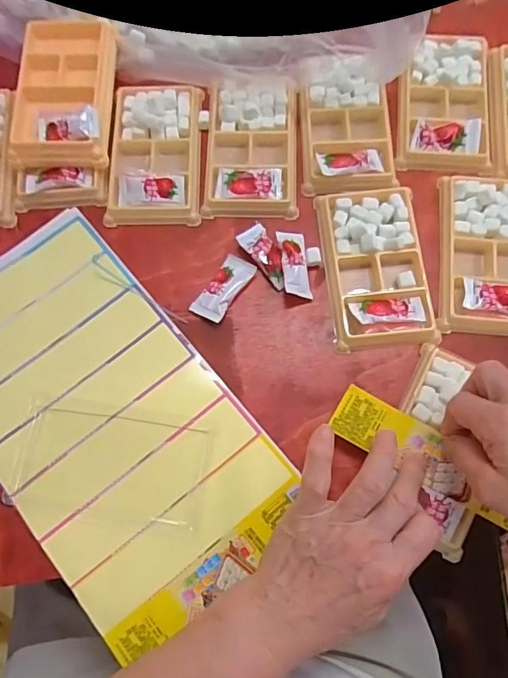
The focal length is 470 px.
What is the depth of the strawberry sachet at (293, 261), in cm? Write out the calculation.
Edge pixels: (288, 232), (298, 297)
True size ~ 5.3 cm
Size in the image = sqrt((298 - 288)**2 + (297 - 232)**2) = 66 px
Depth = focal length * true size / size in the image = 470 * 5.3 / 66 = 37.7 cm
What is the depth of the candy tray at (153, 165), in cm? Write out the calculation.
Edge pixels: (153, 85), (153, 224)
True size ~ 11.9 cm
Size in the image = 224 - 85 = 139 px
Depth = focal length * true size / size in the image = 470 * 11.9 / 139 = 40.2 cm
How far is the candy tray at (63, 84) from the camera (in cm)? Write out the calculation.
Edge pixels: (69, 21), (57, 165)
True size ~ 12.6 cm
Size in the image = sqrt((69 - 57)**2 + (165 - 21)**2) = 144 px
Depth = focal length * true size / size in the image = 470 * 12.6 / 144 = 41.1 cm
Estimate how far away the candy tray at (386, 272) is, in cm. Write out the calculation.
Edge pixels: (366, 191), (388, 345)
True size ~ 12.3 cm
Size in the image = sqrt((388 - 366)**2 + (345 - 191)**2) = 156 px
Depth = focal length * true size / size in the image = 470 * 12.3 / 156 = 37.1 cm
